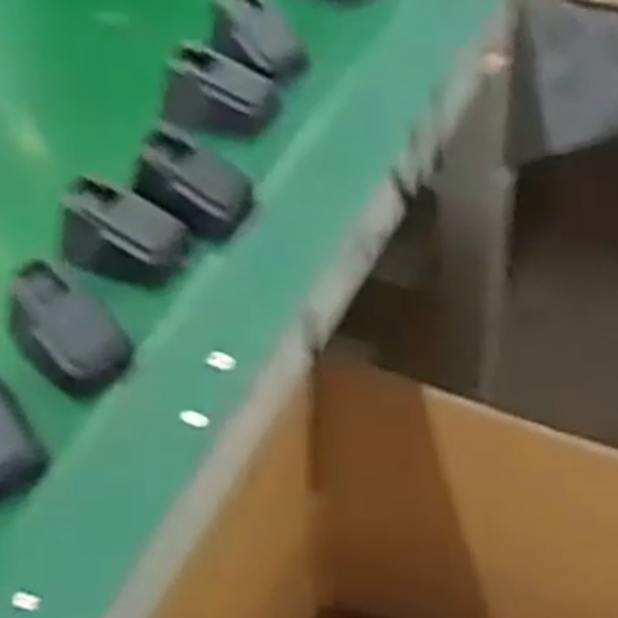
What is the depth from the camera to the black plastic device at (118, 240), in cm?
57.9
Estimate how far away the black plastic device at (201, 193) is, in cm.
59.2
